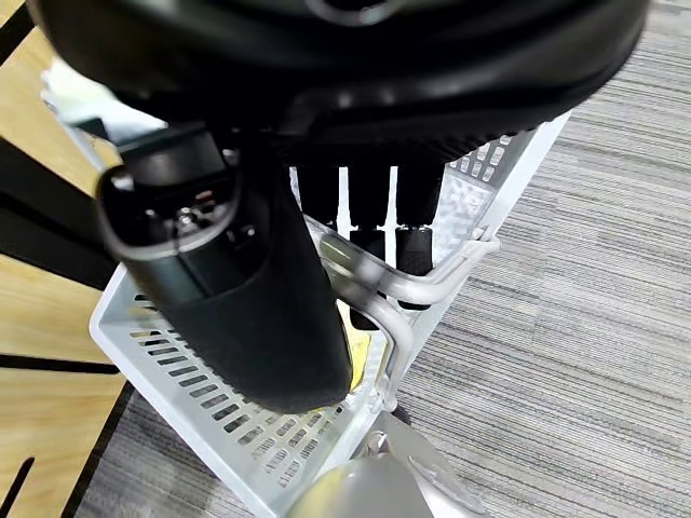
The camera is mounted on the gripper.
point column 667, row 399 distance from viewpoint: 51 centimetres
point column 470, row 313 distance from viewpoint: 59 centimetres
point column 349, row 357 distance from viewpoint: 9 centimetres
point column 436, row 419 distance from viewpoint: 54 centimetres
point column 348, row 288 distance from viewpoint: 9 centimetres
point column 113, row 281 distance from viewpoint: 32 centimetres
